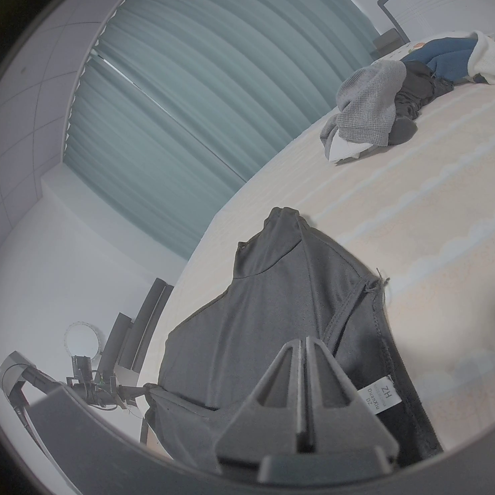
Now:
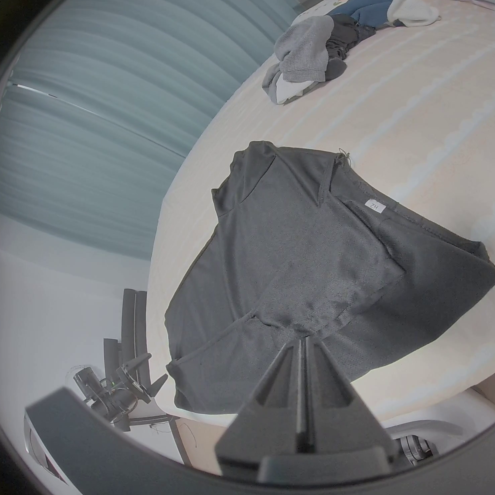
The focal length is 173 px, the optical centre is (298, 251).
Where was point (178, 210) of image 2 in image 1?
[218, 237]
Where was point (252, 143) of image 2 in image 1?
[285, 209]
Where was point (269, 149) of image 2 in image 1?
[298, 226]
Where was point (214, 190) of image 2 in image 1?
[240, 244]
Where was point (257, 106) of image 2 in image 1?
[313, 157]
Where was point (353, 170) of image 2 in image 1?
[384, 312]
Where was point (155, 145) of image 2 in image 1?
[221, 163]
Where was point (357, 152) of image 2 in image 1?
[401, 283]
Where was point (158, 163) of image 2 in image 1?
[219, 180]
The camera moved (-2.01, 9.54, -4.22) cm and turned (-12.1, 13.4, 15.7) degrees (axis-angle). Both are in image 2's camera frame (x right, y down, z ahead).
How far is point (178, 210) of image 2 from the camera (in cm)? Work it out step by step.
Match in image 1: (218, 237)
Lens distortion: too large to triangulate
Estimated depth ≈ 65.6 cm
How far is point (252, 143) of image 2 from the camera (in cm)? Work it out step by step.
Match in image 1: (285, 209)
Lens distortion: too large to triangulate
Estimated depth ≈ 28.6 cm
